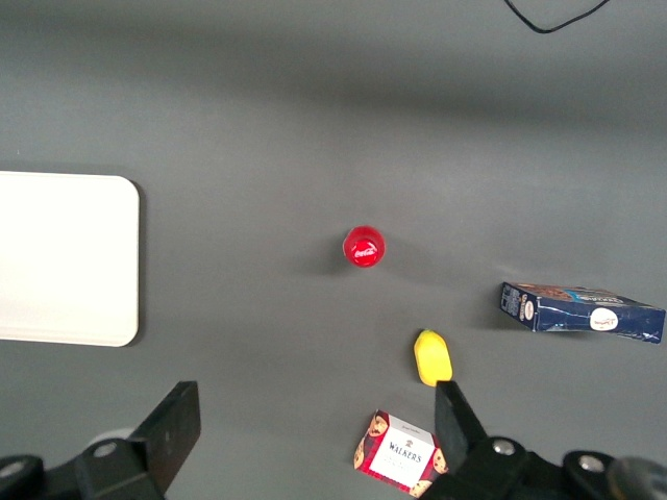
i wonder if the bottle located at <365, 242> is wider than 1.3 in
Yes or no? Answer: Yes.
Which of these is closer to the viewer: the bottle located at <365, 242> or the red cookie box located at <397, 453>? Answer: The bottle.
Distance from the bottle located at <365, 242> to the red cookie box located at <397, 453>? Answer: 32.8 cm.
